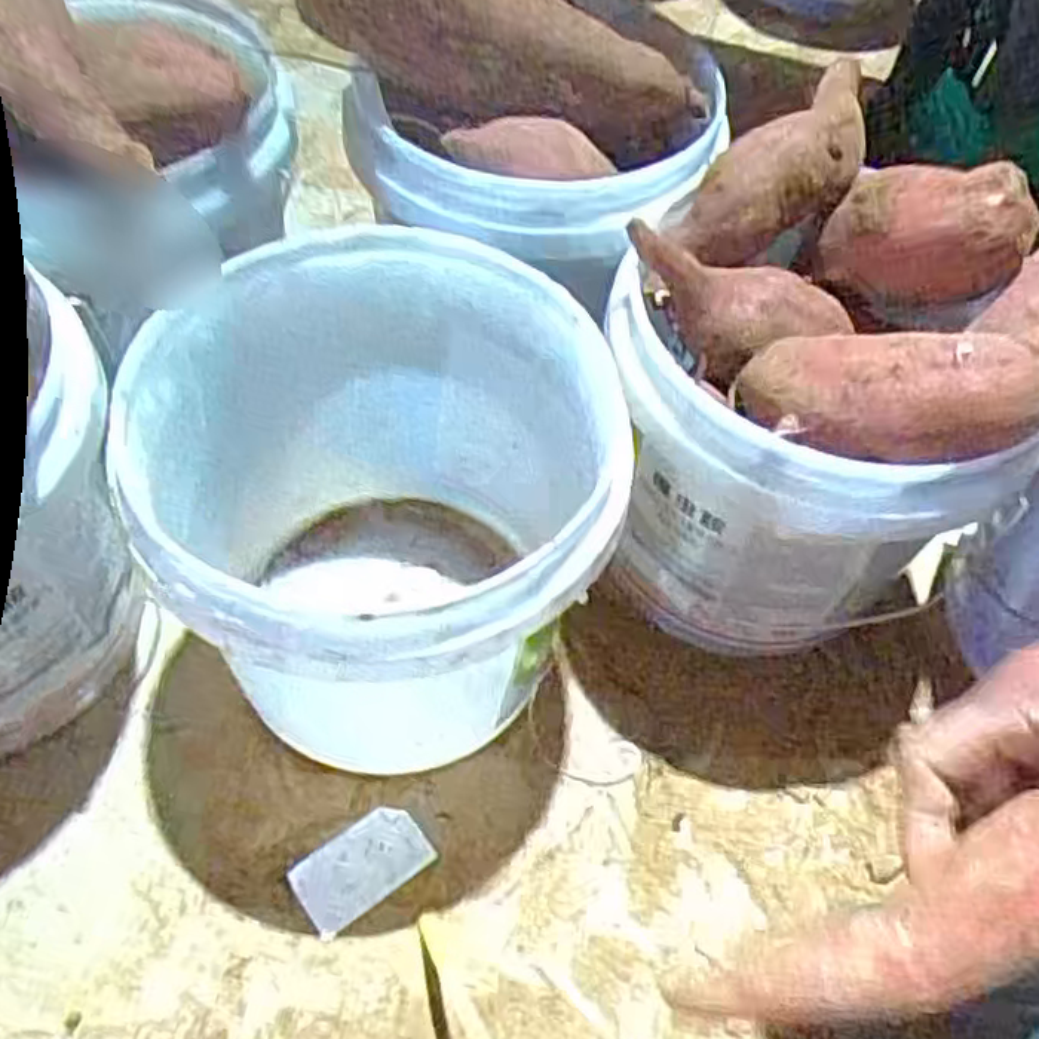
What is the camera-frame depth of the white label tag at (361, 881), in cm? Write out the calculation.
Edges: (302, 909), (419, 825)
Real size across the line of sight ≈ 6.9 cm
Size in pixels = √((419 - 302)² + (909 - 825)²) = 144 px
Focal length ≈ 960 px
Depth = focal length · real size / size in pixels = 960 · 6.9 / 144 = 46.0 cm
